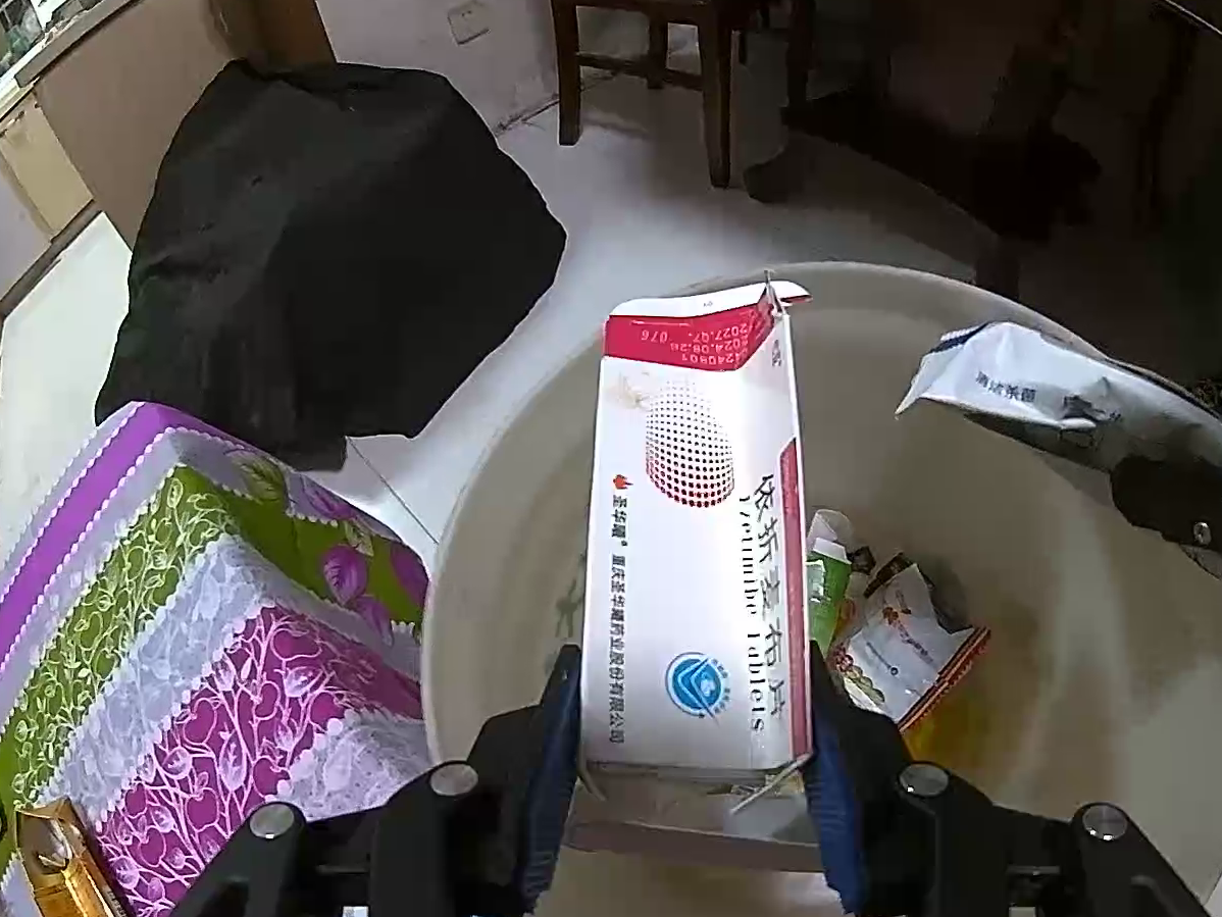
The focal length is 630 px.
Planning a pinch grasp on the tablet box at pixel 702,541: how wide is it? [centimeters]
The tablet box at pixel 702,541 is roughly 4.1 centimeters across.
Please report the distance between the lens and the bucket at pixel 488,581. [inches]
The camera sees the bucket at pixel 488,581 at a depth of 6.5 inches.
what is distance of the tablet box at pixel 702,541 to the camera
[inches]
From the lens, the tablet box at pixel 702,541 is about 4.8 inches away.
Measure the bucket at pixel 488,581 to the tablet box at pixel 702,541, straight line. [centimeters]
Going straight from the bucket at pixel 488,581 to the tablet box at pixel 702,541 covers 7.3 centimeters.
